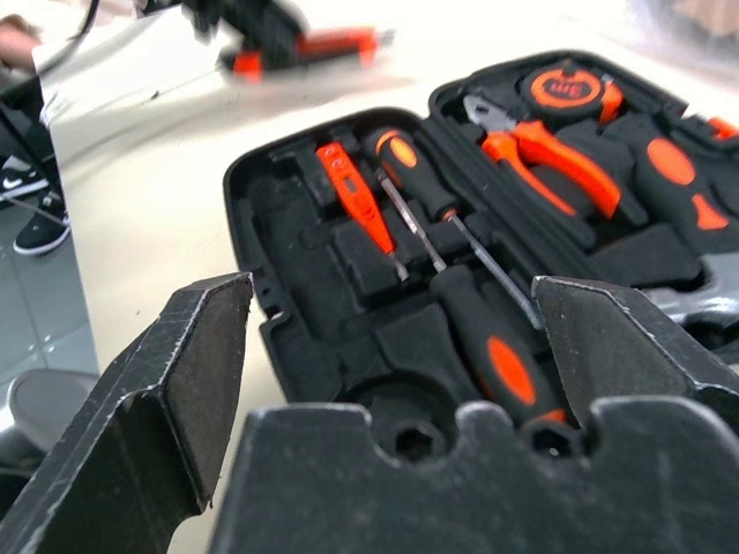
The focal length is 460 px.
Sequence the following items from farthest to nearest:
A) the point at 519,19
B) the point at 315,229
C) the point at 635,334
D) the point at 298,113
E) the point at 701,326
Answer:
the point at 519,19 → the point at 298,113 → the point at 315,229 → the point at 701,326 → the point at 635,334

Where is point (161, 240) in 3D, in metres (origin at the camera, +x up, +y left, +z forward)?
(0.023, 0.130, 0.293)

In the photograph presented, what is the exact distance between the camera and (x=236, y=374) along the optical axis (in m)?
0.087

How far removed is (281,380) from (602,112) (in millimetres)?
254

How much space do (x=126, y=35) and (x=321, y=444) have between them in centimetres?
59.8

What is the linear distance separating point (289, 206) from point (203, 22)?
0.623 ft

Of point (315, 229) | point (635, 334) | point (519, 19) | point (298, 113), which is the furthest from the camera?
point (519, 19)

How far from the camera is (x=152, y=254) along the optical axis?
0.286 meters

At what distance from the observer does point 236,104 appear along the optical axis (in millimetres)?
379

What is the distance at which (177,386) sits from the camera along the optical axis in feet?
0.198

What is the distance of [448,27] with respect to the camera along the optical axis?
0.416m

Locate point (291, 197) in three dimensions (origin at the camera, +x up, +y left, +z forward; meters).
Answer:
(0.049, 0.045, 0.288)

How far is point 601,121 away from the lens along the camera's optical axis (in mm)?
287

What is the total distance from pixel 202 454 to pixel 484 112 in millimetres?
287

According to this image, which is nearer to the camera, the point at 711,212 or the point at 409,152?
the point at 711,212

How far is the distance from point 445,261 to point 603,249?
0.076m

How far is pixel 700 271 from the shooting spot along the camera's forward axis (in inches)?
8.14

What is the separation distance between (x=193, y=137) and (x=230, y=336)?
318mm

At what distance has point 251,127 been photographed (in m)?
0.355

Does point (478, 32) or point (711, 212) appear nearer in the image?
point (711, 212)

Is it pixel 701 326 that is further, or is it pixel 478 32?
pixel 478 32

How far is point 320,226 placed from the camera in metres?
0.272

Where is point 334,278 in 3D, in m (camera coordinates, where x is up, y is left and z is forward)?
(-0.001, 0.015, 0.243)
